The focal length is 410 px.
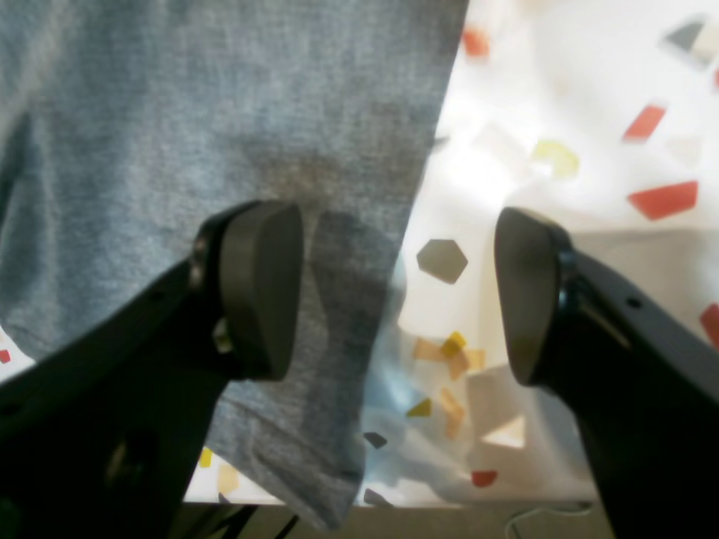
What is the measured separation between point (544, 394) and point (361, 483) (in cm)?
7.0

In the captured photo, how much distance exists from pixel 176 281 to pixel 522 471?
105 mm

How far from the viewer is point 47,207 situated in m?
0.151

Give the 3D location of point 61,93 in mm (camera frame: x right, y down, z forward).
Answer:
(-104, -61, 152)

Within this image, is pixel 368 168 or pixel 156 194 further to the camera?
pixel 156 194

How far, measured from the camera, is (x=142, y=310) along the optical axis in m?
0.075

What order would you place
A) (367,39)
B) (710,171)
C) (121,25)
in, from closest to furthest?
(710,171), (367,39), (121,25)

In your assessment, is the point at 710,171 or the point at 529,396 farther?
the point at 529,396

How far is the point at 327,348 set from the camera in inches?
5.39

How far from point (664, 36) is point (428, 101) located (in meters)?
0.052

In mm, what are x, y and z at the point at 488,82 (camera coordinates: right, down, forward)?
(31, -45, 97)

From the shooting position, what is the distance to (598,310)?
0.067m

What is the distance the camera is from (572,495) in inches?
4.21

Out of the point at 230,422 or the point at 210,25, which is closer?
the point at 210,25

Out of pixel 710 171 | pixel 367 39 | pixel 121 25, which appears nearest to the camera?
pixel 710 171

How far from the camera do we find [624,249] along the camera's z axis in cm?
9.4

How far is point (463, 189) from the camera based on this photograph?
106mm

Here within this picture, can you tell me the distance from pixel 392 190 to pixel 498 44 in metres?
0.044

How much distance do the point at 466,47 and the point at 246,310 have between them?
79mm

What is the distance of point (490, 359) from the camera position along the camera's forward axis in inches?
4.53

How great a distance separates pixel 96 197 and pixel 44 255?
3.3 centimetres

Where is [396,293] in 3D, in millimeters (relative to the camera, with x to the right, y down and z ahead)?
(11, 7, 123)

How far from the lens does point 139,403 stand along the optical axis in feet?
0.224
